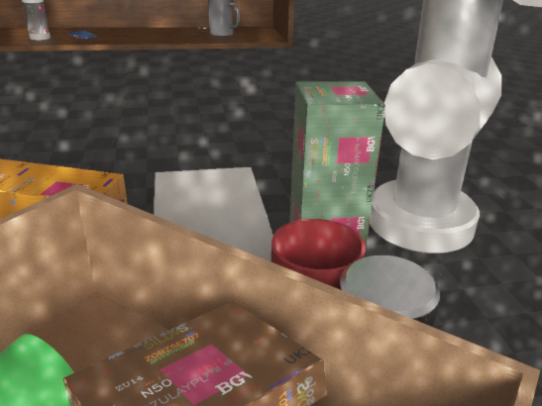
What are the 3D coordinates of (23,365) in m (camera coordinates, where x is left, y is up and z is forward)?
(0.165, -0.109, 0.350)

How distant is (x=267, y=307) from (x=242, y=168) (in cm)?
36.3

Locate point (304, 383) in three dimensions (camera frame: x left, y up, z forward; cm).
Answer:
(-2.0, -10.6, 30.0)

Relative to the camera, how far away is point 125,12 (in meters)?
1.544

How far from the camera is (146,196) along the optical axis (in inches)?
27.83

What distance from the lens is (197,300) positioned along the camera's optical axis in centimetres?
43.8

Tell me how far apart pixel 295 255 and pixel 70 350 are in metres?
0.215

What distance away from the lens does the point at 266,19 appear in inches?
64.03

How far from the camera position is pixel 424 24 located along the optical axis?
52.5 cm

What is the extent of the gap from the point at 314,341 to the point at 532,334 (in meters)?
0.247

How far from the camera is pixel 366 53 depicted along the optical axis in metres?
1.429

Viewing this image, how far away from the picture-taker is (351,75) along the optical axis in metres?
1.239

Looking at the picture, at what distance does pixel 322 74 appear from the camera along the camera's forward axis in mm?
1239

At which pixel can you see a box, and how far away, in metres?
(191, 400), 0.285 metres
